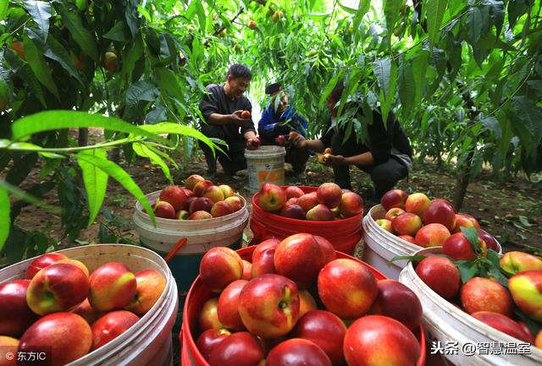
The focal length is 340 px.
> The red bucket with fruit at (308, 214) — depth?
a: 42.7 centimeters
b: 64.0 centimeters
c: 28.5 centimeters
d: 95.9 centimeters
d
